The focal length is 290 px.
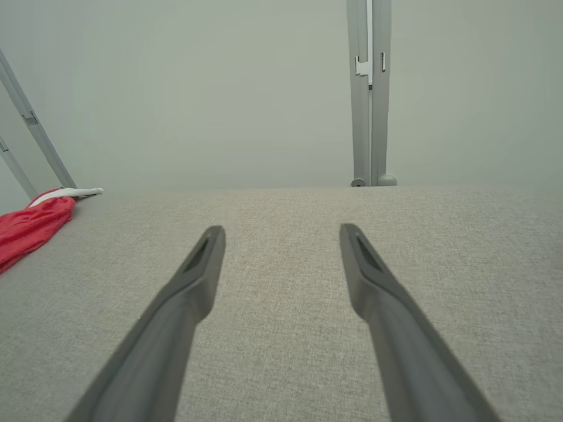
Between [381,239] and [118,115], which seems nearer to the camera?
[381,239]

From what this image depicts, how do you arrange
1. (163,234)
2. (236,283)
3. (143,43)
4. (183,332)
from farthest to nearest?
(143,43) > (163,234) > (236,283) > (183,332)

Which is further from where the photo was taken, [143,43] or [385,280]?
[143,43]

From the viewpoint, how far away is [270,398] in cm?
18.6

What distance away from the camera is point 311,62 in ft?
1.965

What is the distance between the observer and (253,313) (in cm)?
24.2

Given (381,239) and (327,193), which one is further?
(327,193)

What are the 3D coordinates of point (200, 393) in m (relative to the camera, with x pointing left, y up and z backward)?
(0.055, -0.125, -0.194)

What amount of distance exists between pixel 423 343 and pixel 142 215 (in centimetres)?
43.9

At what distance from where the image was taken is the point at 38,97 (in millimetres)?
838

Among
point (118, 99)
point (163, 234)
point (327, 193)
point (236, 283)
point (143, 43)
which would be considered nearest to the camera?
point (236, 283)

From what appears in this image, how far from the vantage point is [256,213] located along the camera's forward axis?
0.384 m

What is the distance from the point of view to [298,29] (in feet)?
1.877

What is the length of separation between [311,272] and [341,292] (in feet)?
0.115

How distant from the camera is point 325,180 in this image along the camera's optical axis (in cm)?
73.2

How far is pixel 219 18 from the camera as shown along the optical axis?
59.7 centimetres

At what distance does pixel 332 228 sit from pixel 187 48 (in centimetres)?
57.5

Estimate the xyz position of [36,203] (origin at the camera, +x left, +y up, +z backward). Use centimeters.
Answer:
(43.3, 1.4, -48.8)

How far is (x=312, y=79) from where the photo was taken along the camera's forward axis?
0.616 meters

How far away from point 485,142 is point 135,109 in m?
0.844

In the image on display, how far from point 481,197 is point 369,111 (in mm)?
347

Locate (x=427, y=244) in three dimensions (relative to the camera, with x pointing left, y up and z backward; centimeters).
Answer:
(-14.0, -3.3, -28.1)

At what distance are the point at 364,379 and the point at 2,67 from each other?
1.196m
